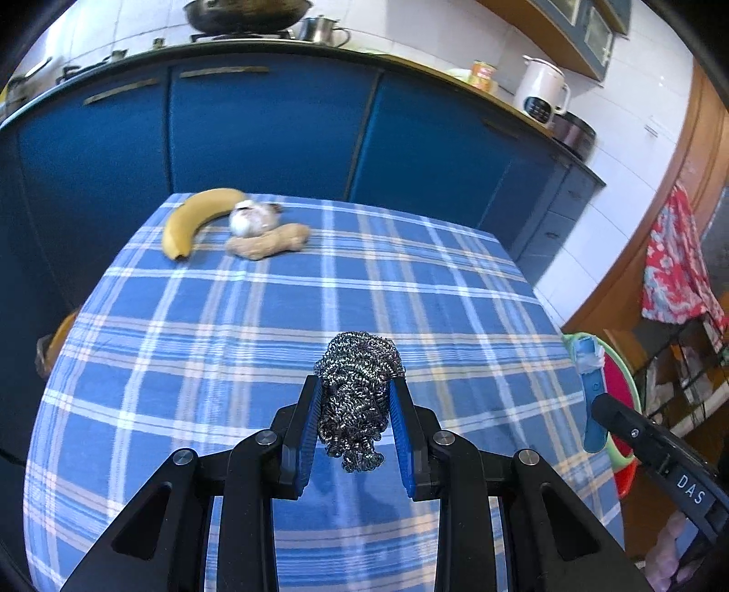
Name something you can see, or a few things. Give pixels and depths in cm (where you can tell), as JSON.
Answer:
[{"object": "garlic bulb", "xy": [253, 216], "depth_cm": 27.4}, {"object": "banana", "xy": [196, 219], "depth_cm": 26.9}, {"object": "steel wool scrubber", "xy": [358, 387], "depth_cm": 11.3}, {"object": "ginger root", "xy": [269, 242], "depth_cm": 26.8}, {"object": "blue plaid tablecloth", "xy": [228, 319], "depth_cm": 21.5}, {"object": "red floral cloth", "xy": [679, 264]}]

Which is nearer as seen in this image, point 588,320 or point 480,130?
point 480,130

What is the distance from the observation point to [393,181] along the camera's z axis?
60.1 centimetres

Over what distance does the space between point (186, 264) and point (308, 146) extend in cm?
36.1

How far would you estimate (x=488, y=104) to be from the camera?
489mm

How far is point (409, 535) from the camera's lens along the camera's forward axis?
132 mm

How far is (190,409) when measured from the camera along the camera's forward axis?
0.16 m

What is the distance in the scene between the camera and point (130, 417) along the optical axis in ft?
0.45

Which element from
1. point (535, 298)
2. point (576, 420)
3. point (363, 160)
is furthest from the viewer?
point (363, 160)

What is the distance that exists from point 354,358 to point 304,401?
0.109ft

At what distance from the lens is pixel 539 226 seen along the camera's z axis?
37.53 inches

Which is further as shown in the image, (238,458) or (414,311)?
(414,311)

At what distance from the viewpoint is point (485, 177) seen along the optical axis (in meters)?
0.68

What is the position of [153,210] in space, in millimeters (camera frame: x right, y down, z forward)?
(-403, -198, 419)

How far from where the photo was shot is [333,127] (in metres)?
0.46

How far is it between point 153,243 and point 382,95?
0.48m

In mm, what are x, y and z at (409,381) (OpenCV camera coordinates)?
(40, 55, 214)

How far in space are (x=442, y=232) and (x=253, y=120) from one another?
382 millimetres
